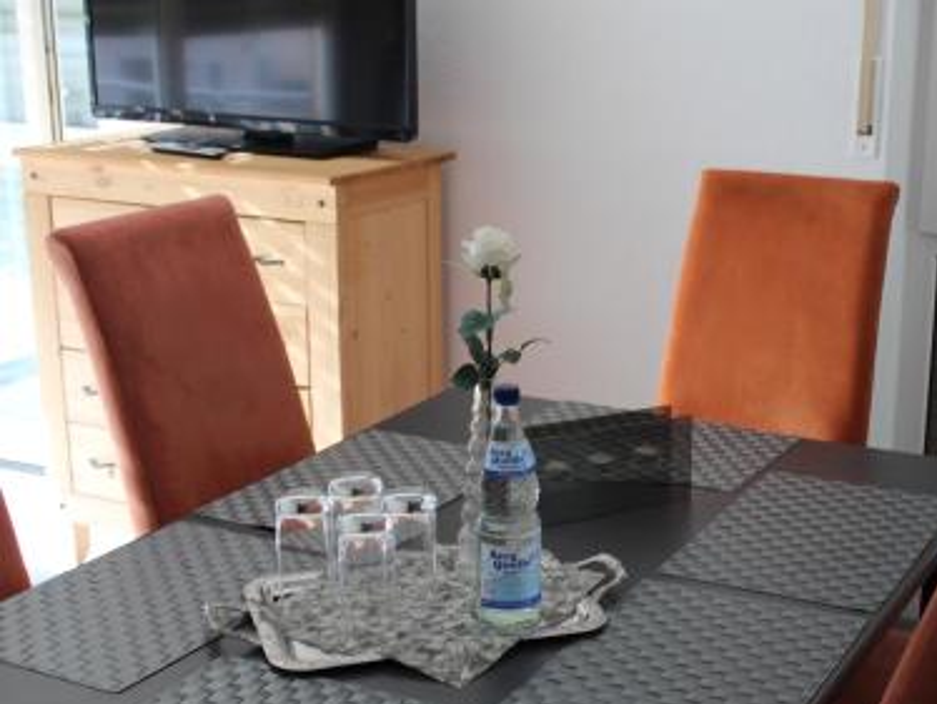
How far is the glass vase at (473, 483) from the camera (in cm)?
194.4
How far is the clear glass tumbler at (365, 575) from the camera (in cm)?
183.0
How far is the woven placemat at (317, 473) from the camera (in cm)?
231.3
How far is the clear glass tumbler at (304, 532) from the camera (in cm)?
199.4
